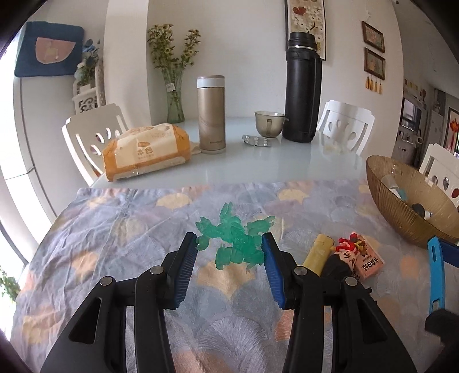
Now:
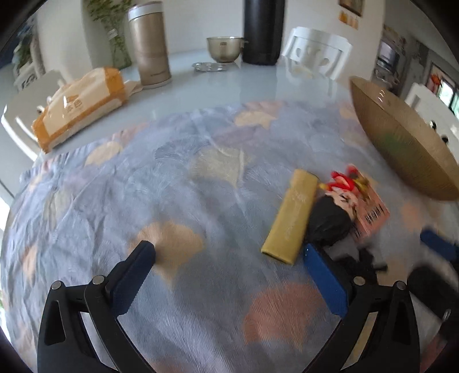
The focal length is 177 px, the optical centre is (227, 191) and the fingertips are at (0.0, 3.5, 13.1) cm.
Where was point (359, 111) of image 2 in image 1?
[370, 188]
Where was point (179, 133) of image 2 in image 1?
[238, 199]
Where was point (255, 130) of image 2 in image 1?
[293, 205]
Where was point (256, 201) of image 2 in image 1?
[291, 253]
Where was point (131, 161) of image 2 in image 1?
[201, 213]
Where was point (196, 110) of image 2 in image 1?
[251, 183]
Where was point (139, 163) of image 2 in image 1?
[208, 216]
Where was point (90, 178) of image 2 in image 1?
[164, 217]
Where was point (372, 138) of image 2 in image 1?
[380, 209]
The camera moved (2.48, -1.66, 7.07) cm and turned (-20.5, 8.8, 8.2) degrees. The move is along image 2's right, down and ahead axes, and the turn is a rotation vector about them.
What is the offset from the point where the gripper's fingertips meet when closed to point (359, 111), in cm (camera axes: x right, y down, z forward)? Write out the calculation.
In image 1: (370, 188)
Lens distortion: too large to triangulate
Depth by eye ≈ 16.0 cm
Right of the camera ≈ 16.7 cm
Down from the camera ≈ -10.2 cm
From the fingertips = (right, down, depth) - fingertips = (16.7, -10.2, 16.0) - (0.0, 3.5, 13.1) = (16.7, -13.7, 2.9) cm
Would closing now pinch that exact spot? no
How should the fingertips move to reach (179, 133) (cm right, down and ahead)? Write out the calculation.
In image 1: (238, 199)
Lens distortion: too large to triangulate
Depth by eye ≈ 18.9 cm
Right of the camera ≈ -5.4 cm
Down from the camera ≈ -6.7 cm
From the fingertips = (right, down, depth) - fingertips = (-5.4, -6.7, 18.9) - (0.0, 3.5, 13.1) = (-5.4, -10.2, 5.8) cm
Would closing now pinch that exact spot? no
